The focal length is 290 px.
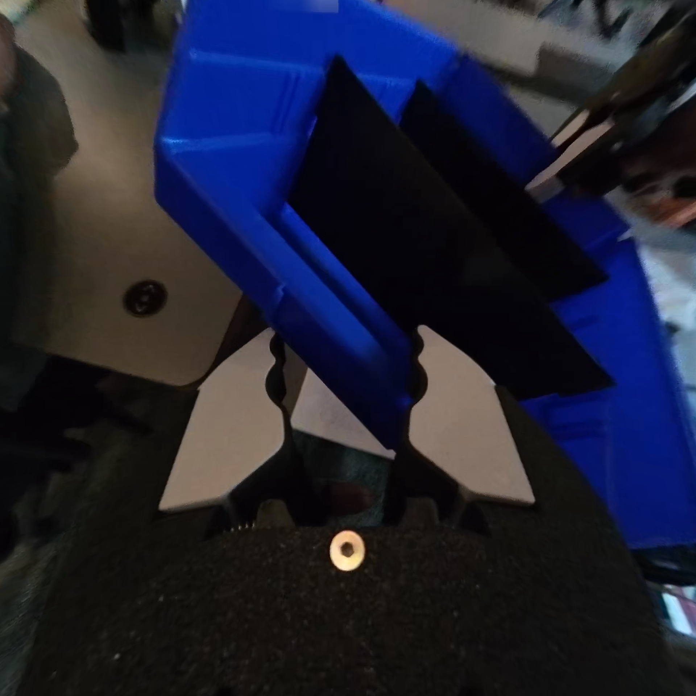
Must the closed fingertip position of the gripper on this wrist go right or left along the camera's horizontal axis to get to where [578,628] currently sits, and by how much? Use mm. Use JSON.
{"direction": "right", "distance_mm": 32}

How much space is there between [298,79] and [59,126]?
0.328m

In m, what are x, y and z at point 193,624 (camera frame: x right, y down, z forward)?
(-0.022, 0.040, 0.042)

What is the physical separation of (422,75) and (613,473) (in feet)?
0.979

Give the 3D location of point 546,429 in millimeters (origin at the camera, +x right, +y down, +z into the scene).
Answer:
(134, 55, 197)

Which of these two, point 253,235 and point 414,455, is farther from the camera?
point 253,235

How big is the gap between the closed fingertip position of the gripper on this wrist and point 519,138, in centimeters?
25.7

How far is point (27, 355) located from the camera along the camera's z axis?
1.243 feet

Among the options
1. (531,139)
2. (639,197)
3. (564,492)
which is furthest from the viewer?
(639,197)

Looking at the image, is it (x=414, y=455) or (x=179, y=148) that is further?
(x=179, y=148)

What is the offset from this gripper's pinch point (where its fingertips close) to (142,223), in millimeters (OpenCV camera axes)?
(-193, -109, 130)

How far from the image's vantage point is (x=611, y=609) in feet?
0.150

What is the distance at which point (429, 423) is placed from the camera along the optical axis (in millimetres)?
78

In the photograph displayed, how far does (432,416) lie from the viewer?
0.080m

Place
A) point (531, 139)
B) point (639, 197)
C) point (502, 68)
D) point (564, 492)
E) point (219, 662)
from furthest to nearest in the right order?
point (502, 68) → point (639, 197) → point (531, 139) → point (564, 492) → point (219, 662)

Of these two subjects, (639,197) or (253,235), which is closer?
(253,235)

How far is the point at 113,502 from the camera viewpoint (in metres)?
0.061

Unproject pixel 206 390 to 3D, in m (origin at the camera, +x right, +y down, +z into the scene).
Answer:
(-0.044, 0.013, 0.090)

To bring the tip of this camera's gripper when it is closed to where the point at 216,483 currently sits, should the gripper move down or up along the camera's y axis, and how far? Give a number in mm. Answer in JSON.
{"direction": "down", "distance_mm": 39}

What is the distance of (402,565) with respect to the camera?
48 mm

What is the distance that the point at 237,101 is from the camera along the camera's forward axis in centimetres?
12.2

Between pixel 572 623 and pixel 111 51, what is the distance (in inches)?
22.27

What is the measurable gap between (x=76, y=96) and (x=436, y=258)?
1.399 feet

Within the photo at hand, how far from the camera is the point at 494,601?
0.044m

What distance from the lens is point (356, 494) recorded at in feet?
1.410

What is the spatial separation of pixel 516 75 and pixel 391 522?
66.7cm

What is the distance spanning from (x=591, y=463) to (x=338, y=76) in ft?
0.811
